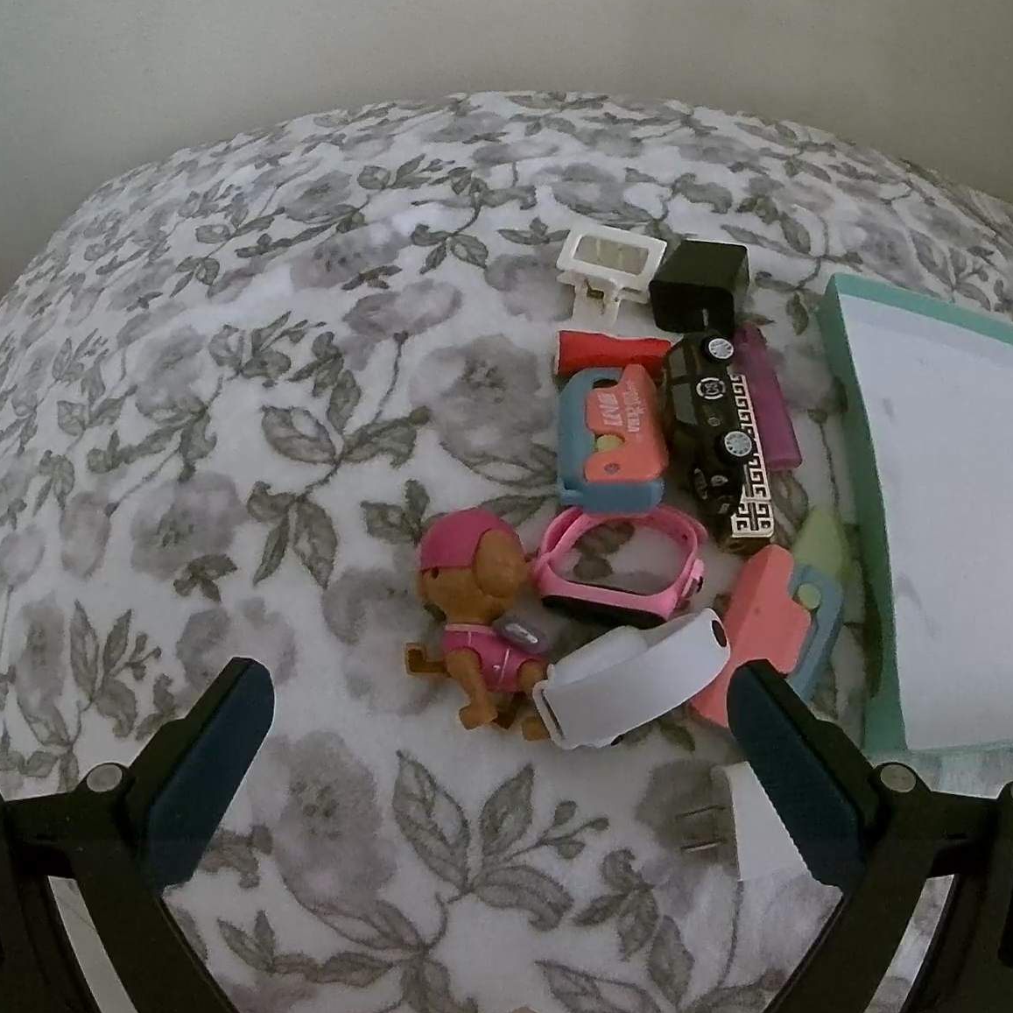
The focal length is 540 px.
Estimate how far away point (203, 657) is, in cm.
20.9
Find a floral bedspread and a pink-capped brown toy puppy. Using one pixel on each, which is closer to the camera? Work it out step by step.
Floral bedspread: pixel (282, 344), depth ≈ 28.3 cm
Pink-capped brown toy puppy: pixel (472, 562), depth ≈ 17.8 cm
Depths: 17.8 < 28.3
Answer: pink-capped brown toy puppy
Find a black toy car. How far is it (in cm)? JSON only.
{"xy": [710, 435], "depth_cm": 17.5}
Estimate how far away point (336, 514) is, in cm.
23.2
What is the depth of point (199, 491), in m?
0.25
